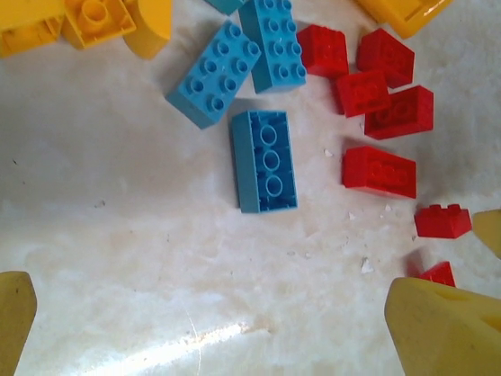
**Question:** Not the length, the width: how wide is the blue square brick at pixel x=207, y=92? Answer in mm.
**Answer:** 29

**Question:** Depth to the blue square brick at pixel x=207, y=92, please. Answer in mm.
**Answer:** 210

